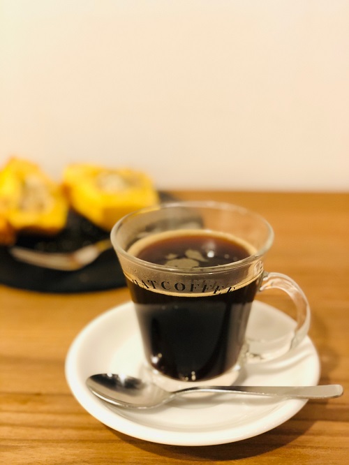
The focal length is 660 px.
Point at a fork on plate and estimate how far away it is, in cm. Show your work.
Location: (61, 257)
Edges: (12, 256), (111, 247)
Span in pixels = sqrt((111 - 12)^2 + (256 - 247)^2) = 99 px
Actual span: about 7.8 cm
Distance from the camera = focal length * actual span / span in pixels = 660 * 7.8 / 99 = 52.0 cm
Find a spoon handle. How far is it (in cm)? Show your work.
Location: (278, 391)
Edges: (177, 391), (342, 392)
Span in pixels = sqrt((342 - 177)^2 + (392 - 391)^2) = 165 px
Actual span: about 8.3 cm
Distance from the camera = focal length * actual span / span in pixels = 660 * 8.3 / 165 = 33.2 cm
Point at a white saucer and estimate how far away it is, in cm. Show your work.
Location: (187, 414)
Edges: (65, 370), (304, 401)
Span in pixels = sqrt((304 - 65)^2 + (401 - 370)^2) = 241 px
Actual span: about 12.7 cm
Distance from the camera = focal length * actual span / span in pixels = 660 * 12.7 / 241 = 34.8 cm
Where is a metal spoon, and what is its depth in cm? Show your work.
Location: (159, 396)
Edges: (90, 389), (341, 392)
Span in pixels = sqrt((341 - 90)^2 + (392 - 389)^2) = 251 px
Actual span: about 13.2 cm
Distance from the camera = focal length * actual span / span in pixels = 660 * 13.2 / 251 = 34.7 cm
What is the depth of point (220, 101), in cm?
68.2
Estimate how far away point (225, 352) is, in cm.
36.8
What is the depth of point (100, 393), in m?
0.342
